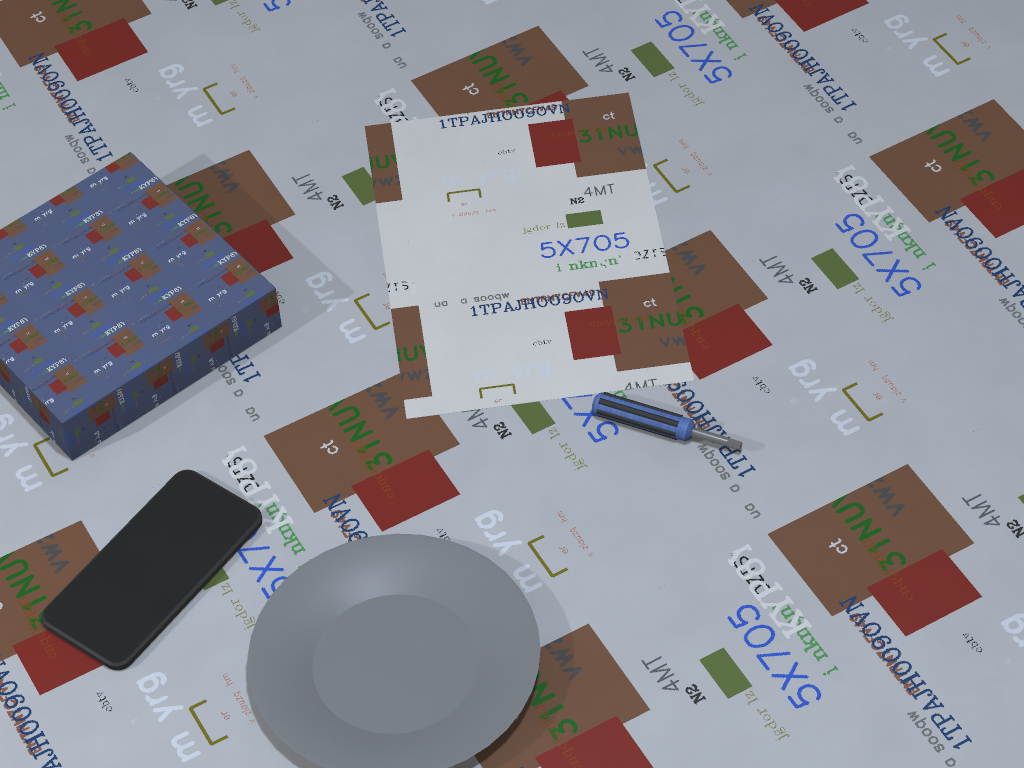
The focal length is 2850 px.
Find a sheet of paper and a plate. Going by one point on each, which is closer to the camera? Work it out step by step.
Sheet of paper: at (523, 256), depth ≈ 214.6 cm
Plate: at (394, 654), depth ≈ 192.0 cm
Comparison: 192.0 < 214.6
Answer: plate
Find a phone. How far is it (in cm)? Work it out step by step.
Location: (151, 569)
Opposite edges: (76, 647), (228, 491)
Span in the image = √((228 - 76)² + (647 - 491)²) = 218 px
True span ≈ 15.9 cm
Depth = focal length × true span / span in the image = 2850 × 15.9 / 218 = 207.9 cm
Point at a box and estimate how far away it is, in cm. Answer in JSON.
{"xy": [119, 304], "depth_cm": 207.3}
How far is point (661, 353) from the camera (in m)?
2.081
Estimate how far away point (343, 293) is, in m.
2.131
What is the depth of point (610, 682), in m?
1.904
